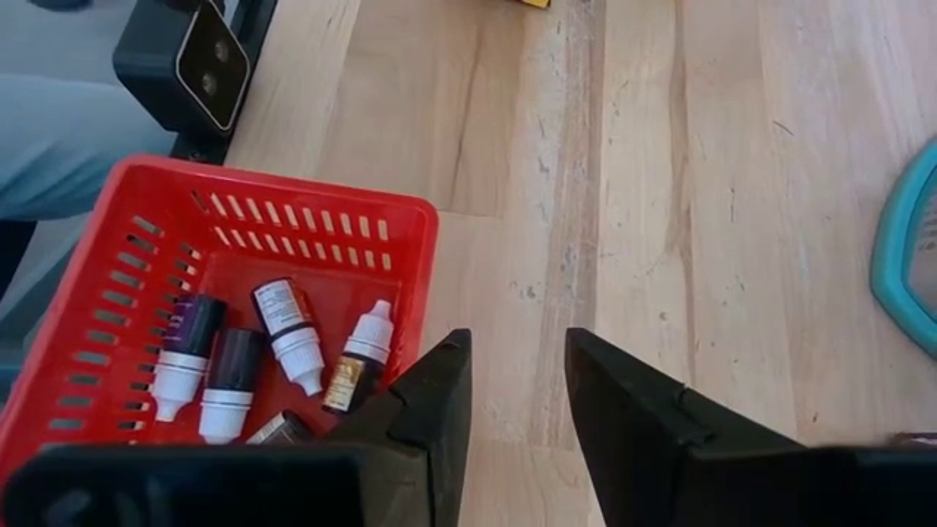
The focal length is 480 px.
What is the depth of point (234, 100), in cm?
22.3
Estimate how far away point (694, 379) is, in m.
0.211
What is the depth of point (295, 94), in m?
0.241
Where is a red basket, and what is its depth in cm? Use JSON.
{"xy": [202, 229], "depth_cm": 19.3}
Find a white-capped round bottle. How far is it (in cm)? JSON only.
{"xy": [281, 302], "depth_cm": 19.0}
